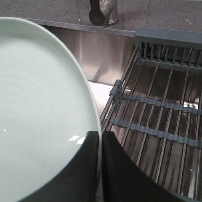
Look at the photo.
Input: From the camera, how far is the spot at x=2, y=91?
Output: 17.2 centimeters.
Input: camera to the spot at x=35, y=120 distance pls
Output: 15.8 centimeters.
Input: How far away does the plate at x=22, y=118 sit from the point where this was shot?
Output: 16.2 centimeters.
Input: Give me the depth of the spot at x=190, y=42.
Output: 44.0 centimeters.
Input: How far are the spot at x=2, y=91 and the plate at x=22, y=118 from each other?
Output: 3.1 centimeters.
